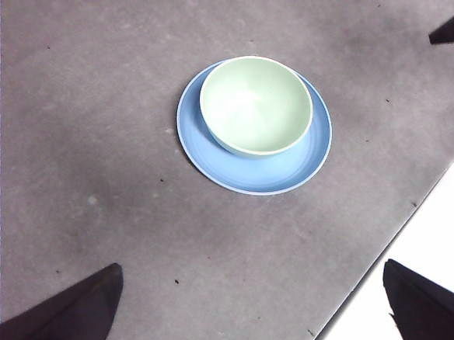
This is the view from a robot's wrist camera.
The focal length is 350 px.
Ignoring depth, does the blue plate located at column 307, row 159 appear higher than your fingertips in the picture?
yes
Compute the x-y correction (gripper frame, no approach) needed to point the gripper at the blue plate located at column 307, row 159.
right by 68mm, then down by 58mm
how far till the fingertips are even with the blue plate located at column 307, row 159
342mm
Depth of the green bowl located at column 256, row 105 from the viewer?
485mm
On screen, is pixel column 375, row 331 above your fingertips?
no
